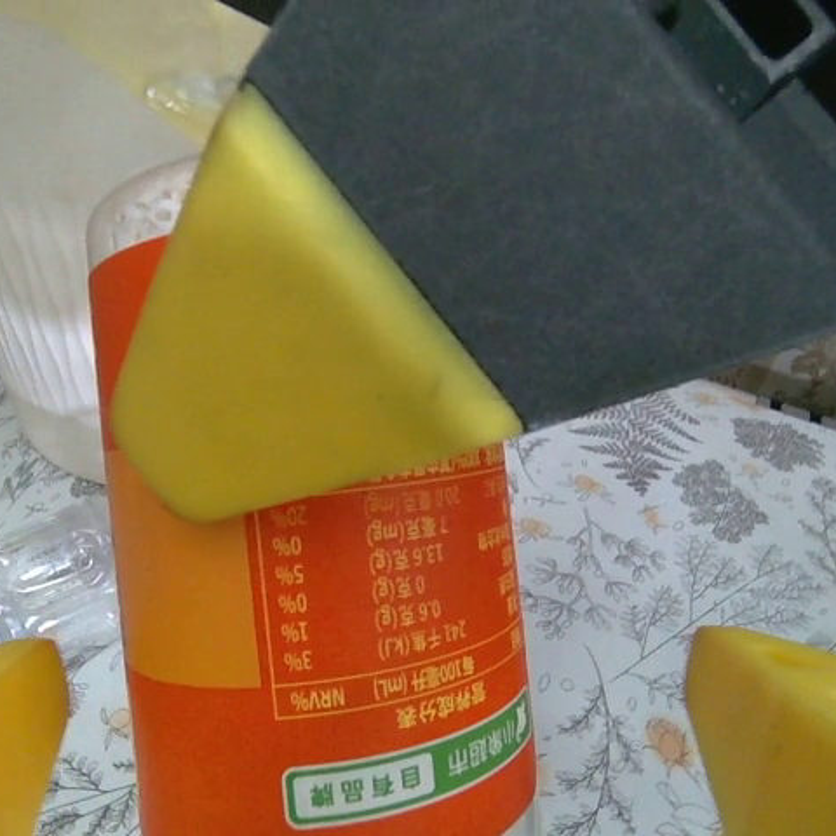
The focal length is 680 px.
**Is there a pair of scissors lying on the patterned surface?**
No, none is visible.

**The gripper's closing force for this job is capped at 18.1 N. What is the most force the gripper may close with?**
18.1 N

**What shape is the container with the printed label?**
It is roughly cylindrical, with a rounded edge at the far end.

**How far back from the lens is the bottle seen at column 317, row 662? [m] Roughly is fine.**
0.08 m

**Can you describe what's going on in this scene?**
A bottle with a red-orange label, printed upside down from this view, is on a white surface patterned with plants and flowers. Yellow fingertips, one on a dark grey part, appear around it. A ribbed whitish object and some clear plastic are off to the left.

